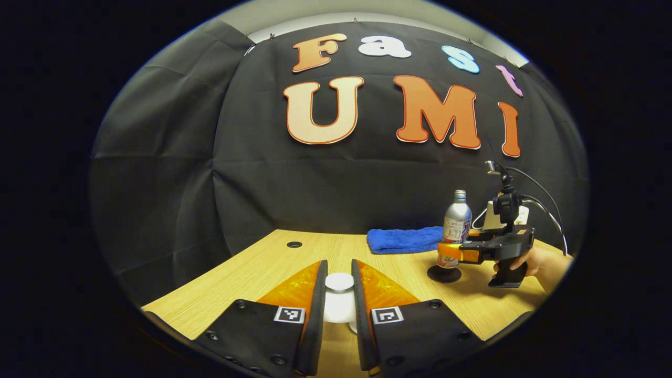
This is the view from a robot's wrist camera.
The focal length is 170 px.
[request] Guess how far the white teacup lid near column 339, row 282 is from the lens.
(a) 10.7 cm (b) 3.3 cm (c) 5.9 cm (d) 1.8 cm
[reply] a
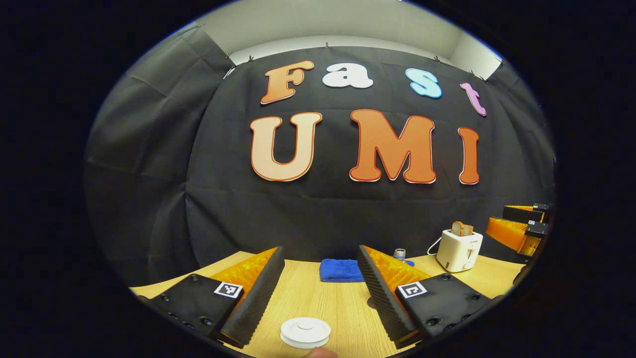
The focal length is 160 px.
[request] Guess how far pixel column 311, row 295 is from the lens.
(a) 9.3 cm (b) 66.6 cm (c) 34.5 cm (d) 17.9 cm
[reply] c
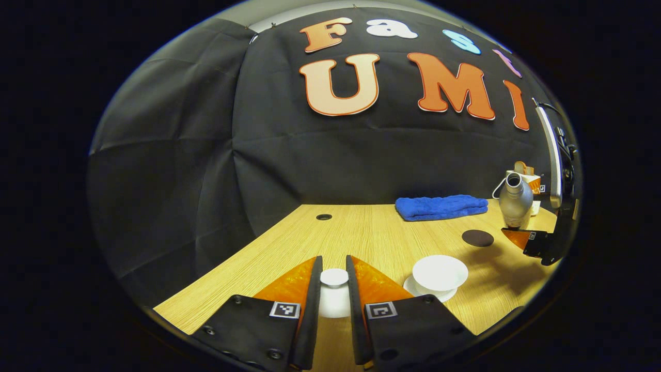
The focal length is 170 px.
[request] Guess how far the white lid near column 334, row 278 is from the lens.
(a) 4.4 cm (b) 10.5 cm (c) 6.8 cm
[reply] b
